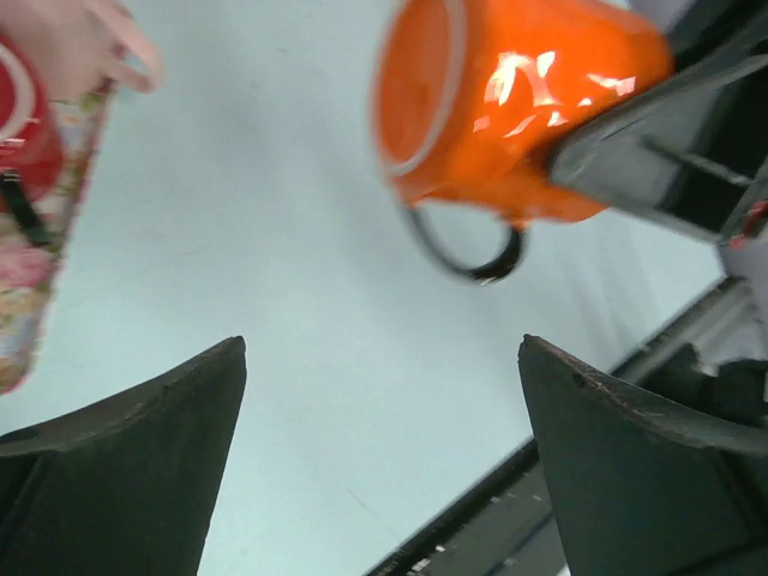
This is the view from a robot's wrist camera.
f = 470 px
(1) Of the red ceramic mug at column 30, row 141 and the glossy orange ceramic mug at column 486, row 81, which would the gripper's fingertips have to travel a shorter distance to reach?
(A) the glossy orange ceramic mug
(B) the red ceramic mug
Solution: A
(2) Straight-line check: does the pink mug at column 67, row 39 lie more than 60 cm from the fingertips?
(A) Yes
(B) No
Solution: B
